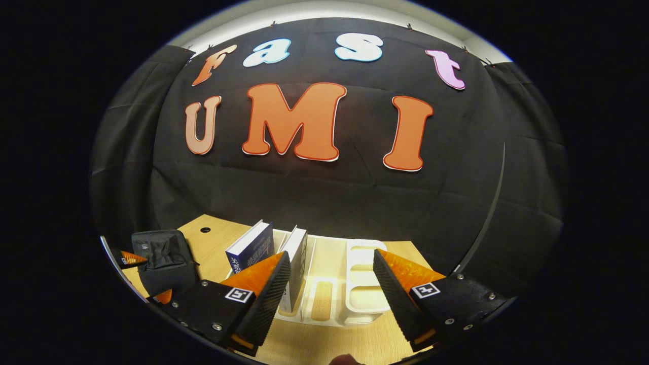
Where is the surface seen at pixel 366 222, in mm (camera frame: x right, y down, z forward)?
(161, 159, 604)

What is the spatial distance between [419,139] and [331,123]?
0.298 meters

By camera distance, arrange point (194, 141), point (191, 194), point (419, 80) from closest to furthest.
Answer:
1. point (419, 80)
2. point (194, 141)
3. point (191, 194)

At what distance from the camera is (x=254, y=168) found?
1.883ft

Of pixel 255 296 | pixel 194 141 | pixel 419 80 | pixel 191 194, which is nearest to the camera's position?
pixel 255 296

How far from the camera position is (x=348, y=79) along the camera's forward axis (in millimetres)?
420

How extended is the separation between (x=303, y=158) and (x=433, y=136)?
1.525 ft

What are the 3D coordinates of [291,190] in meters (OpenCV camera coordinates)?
(-0.123, 0.015, 0.586)

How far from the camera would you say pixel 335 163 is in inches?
20.70

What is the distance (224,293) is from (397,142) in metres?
0.552

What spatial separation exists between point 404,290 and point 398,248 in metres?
0.623

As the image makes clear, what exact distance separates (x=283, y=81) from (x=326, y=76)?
15.1 centimetres

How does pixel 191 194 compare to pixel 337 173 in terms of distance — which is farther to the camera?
pixel 191 194

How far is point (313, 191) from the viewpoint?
0.577m

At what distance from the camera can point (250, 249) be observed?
251mm

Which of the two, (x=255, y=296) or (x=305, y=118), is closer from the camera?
(x=255, y=296)

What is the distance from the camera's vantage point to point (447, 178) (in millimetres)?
496

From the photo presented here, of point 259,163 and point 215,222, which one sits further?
point 215,222

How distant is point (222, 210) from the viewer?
0.679 m

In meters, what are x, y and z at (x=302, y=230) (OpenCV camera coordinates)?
(-0.050, 0.108, 0.340)

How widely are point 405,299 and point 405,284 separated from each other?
17 mm

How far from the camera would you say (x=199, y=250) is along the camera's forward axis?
0.450 metres

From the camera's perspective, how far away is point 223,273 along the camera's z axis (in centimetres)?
37.5
